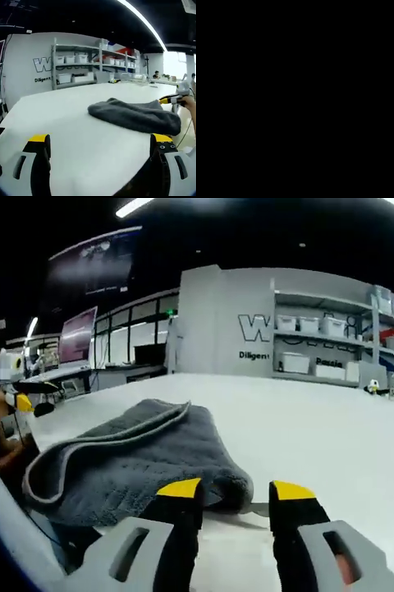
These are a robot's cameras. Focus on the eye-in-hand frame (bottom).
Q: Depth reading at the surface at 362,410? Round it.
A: 39 centimeters
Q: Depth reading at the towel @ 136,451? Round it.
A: 23 centimeters
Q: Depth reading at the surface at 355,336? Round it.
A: 184 centimeters
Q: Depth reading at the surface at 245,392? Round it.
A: 69 centimeters
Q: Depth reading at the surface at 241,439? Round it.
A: 30 centimeters
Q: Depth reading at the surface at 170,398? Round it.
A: 61 centimeters
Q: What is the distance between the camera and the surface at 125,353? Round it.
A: 481 centimeters
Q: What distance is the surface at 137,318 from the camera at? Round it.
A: 438 centimeters
